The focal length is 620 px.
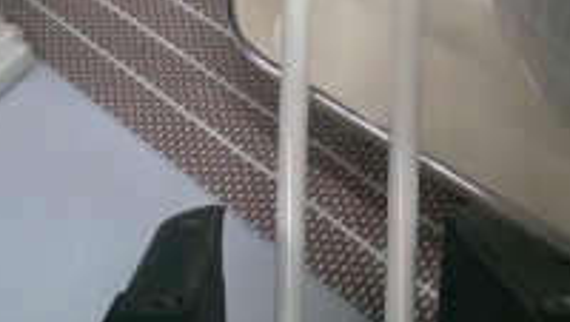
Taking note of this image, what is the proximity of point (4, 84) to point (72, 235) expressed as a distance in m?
0.050

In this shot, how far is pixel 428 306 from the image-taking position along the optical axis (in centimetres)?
12.0

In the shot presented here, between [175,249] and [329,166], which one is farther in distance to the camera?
[329,166]

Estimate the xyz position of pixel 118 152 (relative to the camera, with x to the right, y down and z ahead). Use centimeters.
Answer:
(-4.1, -0.2, 15.3)

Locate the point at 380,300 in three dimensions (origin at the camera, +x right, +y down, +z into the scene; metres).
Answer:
(0.020, 0.029, 0.125)

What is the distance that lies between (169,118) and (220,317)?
0.251 ft

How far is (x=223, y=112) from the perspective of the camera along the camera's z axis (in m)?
0.155

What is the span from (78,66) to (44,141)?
0.024 meters

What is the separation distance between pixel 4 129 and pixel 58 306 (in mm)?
54

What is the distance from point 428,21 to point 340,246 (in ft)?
0.214

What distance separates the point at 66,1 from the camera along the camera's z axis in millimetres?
183

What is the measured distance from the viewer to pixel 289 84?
113 millimetres

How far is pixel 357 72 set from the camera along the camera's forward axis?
15.5cm

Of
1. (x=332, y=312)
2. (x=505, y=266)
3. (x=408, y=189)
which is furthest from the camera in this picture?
(x=332, y=312)

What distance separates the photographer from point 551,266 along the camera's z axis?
7.5 cm

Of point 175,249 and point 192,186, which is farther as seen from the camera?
point 192,186

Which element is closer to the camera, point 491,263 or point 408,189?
point 491,263

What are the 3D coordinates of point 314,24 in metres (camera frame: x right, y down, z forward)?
(0.008, -0.035, 0.165)

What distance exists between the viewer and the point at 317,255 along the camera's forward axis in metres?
0.132

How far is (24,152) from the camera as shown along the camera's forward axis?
156 mm

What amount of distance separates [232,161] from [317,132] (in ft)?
0.070

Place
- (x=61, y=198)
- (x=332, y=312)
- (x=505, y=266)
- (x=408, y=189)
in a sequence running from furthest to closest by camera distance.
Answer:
1. (x=61, y=198)
2. (x=332, y=312)
3. (x=408, y=189)
4. (x=505, y=266)

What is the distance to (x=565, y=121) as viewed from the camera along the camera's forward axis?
0.106 meters
